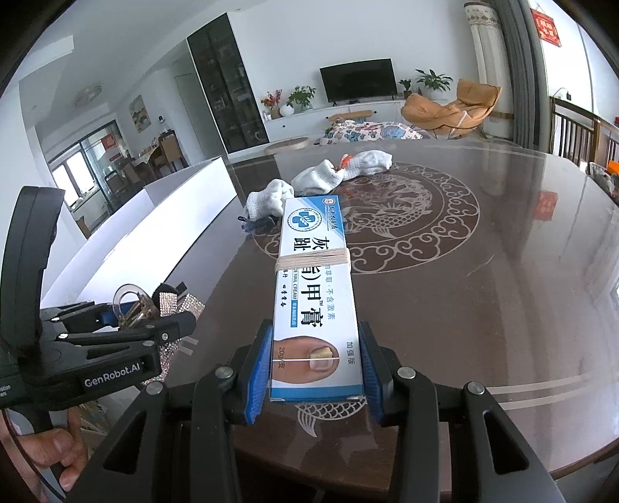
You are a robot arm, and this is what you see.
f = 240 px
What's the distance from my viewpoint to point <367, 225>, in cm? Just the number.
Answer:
31.3
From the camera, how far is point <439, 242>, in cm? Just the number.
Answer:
25.4
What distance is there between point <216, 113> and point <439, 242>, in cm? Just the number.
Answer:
391.9
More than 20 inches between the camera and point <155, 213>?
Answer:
no
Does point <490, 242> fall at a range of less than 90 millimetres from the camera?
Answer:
no
